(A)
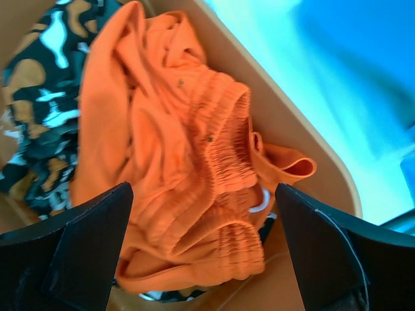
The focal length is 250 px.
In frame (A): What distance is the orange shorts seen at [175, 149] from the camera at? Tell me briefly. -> 23.0 cm, roughly.
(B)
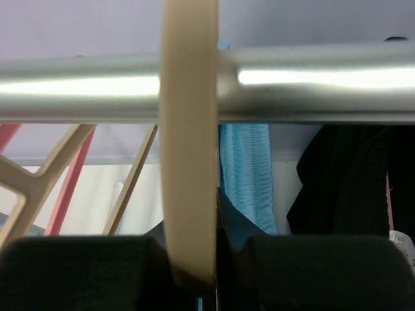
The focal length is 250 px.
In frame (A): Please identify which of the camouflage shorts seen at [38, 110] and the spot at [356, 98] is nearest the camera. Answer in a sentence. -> The camouflage shorts seen at [38, 110] are in front.
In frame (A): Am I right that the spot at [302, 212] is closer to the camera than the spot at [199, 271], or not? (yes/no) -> yes
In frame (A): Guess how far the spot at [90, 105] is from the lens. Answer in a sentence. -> The depth is 20.0 cm.
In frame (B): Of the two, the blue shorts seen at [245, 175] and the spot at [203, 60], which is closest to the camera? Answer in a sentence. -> The spot at [203, 60] is the nearer one.
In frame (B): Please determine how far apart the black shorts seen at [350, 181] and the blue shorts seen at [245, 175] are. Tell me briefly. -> Straight line: 9.8 cm.
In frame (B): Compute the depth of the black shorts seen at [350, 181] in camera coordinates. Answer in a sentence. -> It's roughly 22.3 cm from the lens.
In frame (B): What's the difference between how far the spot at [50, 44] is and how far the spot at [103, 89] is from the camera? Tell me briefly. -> 32.4 cm farther.
